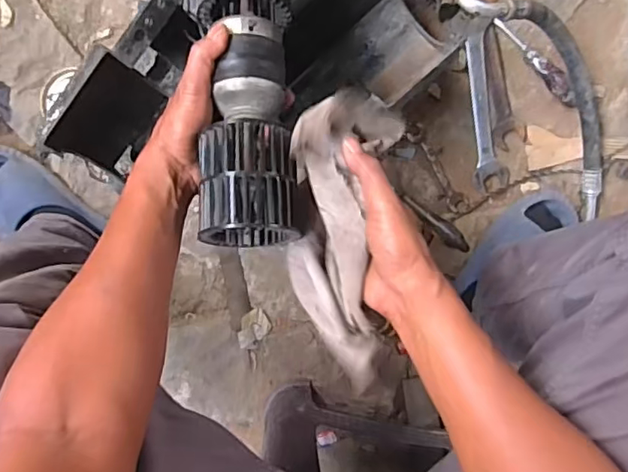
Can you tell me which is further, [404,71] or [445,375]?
[404,71]

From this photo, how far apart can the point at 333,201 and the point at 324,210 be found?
0.037ft

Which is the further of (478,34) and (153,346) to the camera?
(478,34)

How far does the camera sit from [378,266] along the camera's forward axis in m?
0.45

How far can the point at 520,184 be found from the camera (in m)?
0.82

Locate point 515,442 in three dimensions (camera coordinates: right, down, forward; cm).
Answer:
(13.9, 14.2, 38.7)

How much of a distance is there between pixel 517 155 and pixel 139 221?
58.2 cm

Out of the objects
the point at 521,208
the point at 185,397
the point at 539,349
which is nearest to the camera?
the point at 539,349

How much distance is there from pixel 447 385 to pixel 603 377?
11.1 cm

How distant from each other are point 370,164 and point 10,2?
2.131ft

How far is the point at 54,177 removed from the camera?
2.650 feet

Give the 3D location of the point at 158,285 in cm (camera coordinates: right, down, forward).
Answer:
(-11.7, 3.7, 42.2)

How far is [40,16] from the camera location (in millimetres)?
797

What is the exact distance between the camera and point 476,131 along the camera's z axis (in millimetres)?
808

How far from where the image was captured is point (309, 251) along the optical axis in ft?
1.58

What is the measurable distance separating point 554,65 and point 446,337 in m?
0.53

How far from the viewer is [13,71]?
80.6 cm

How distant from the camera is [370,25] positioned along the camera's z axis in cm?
69.6

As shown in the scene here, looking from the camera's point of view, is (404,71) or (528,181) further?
(528,181)

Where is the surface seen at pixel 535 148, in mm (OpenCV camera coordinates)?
(320, -127, 814)

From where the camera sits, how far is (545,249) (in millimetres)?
619

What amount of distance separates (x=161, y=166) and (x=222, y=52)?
108mm

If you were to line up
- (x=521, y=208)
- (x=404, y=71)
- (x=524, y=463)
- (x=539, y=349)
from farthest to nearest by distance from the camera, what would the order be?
(x=521, y=208), (x=404, y=71), (x=539, y=349), (x=524, y=463)
